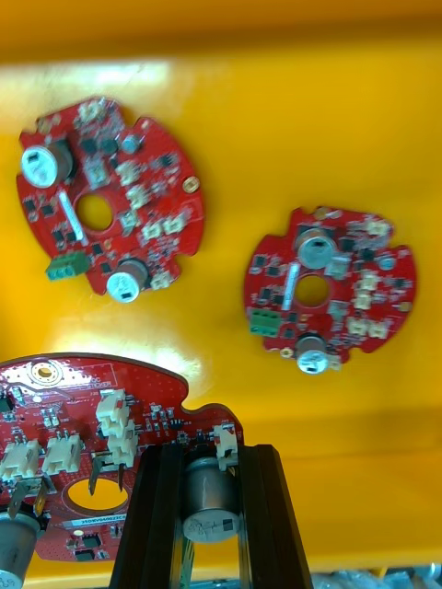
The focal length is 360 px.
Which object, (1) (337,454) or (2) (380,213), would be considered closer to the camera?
(2) (380,213)

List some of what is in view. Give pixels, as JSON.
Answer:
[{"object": "round red circuit board", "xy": [63, 413]}]

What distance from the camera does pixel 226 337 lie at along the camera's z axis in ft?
0.72

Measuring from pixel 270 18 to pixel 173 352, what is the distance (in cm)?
17.4

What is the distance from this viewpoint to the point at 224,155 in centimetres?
17.2

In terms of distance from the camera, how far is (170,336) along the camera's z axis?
8.57 inches

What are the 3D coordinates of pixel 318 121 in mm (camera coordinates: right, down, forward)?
(49, -76, 166)

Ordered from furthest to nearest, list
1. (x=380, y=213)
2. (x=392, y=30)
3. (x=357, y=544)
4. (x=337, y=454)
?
(x=337, y=454) → (x=357, y=544) → (x=380, y=213) → (x=392, y=30)

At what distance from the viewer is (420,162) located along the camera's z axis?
17.5 cm

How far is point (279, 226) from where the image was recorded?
188 millimetres

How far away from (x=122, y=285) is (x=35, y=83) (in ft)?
0.32

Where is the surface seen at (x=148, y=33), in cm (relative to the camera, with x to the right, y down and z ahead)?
(-2.5, -10.0, 14.2)

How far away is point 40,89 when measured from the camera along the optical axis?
15.8 cm

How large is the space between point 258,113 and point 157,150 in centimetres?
4.9

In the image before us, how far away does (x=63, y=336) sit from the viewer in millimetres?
216

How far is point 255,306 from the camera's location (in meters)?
0.20

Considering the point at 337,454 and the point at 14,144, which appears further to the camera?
the point at 337,454

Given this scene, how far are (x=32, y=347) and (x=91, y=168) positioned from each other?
0.392ft
